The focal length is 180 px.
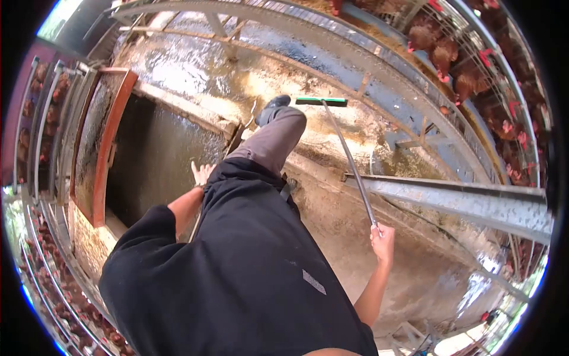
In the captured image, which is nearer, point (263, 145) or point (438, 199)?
point (438, 199)

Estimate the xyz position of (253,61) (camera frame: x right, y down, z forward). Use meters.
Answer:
(-0.231, -0.970, 1.373)

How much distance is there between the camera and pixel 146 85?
3.932ft

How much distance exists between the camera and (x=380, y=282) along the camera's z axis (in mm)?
364

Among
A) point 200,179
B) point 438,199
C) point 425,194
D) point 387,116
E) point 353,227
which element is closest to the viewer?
point 438,199

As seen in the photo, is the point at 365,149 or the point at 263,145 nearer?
the point at 263,145

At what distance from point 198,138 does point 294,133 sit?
1.087m

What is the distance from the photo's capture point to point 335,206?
1396mm

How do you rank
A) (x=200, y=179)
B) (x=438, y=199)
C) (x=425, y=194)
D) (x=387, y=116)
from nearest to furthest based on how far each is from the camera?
(x=438, y=199) < (x=425, y=194) < (x=200, y=179) < (x=387, y=116)

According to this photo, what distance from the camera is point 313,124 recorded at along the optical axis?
54.79 inches

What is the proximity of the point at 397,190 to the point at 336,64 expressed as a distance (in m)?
1.270

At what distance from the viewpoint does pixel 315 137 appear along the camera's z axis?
1.385m

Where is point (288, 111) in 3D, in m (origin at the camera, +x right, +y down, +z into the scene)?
(0.035, -0.231, 0.662)

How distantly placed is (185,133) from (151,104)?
0.589 meters

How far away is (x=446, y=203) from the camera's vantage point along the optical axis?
0.292m

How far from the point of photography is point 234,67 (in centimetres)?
139.0

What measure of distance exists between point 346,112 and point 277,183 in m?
1.184

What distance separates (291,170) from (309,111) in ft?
1.622

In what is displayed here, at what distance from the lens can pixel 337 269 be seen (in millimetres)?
1417

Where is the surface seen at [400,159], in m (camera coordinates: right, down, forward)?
(1.071, -0.117, 1.350)

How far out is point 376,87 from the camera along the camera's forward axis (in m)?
1.303

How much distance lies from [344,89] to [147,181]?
1.947 m
